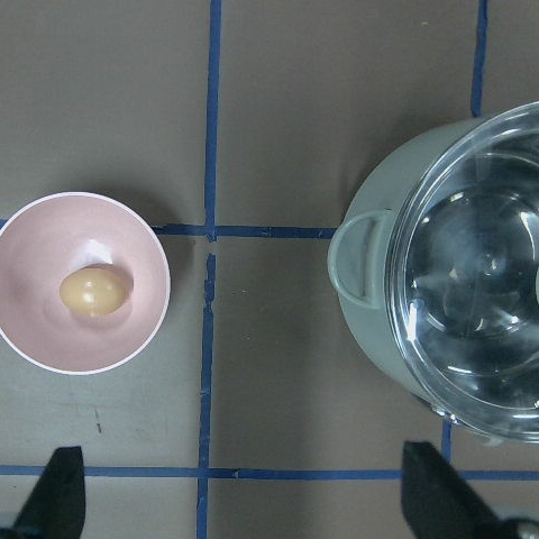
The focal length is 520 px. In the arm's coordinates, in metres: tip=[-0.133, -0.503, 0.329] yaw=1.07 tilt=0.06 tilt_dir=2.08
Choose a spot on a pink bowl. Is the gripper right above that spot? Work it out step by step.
Pink bowl: pixel (64, 233)
Spot straight below the gripper: (202, 311)
Error right in the image: about -0.123 m
Error up in the image: about 0.077 m
Image right, in the arm's axes = (cos(yaw), sin(yaw)) = (cos(1.07), sin(1.07)) = (0.480, 0.877)
Image up, in the arm's axes = (-sin(yaw), cos(yaw)) = (-0.877, 0.480)
Move = error right * image right + error up * image up = -0.123 * (0.480, 0.877) + 0.077 * (-0.877, 0.480) = (-0.127, -0.071) m
New position = tip + move = (-0.133, -0.503) + (-0.127, -0.071) = (-0.260, -0.574) m
Distance to move = sqrt((-0.127)^2 + (-0.071)^2) = 0.145 m
Lined up (within 0.02 m)? 0.145 >= 0.02, so no
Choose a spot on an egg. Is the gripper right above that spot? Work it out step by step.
Egg: pixel (94, 291)
Spot straight below the gripper: (202, 311)
Error right in the image: about -0.094 m
Error up in the image: about 0.026 m
Image right, in the arm's axes = (cos(yaw), sin(yaw)) = (cos(1.07), sin(1.07)) = (0.480, 0.877)
Image up, in the arm's axes = (-sin(yaw), cos(yaw)) = (-0.877, 0.480)
Move = error right * image right + error up * image up = -0.094 * (0.480, 0.877) + 0.026 * (-0.877, 0.480) = (-0.068, -0.070) m
New position = tip + move = (-0.133, -0.503) + (-0.068, -0.070) = (-0.201, -0.573) m
Distance to move = sqrt((-0.068)^2 + (-0.070)^2) = 0.098 m
Lined up (within 0.02 m)? 0.098 >= 0.02, so no
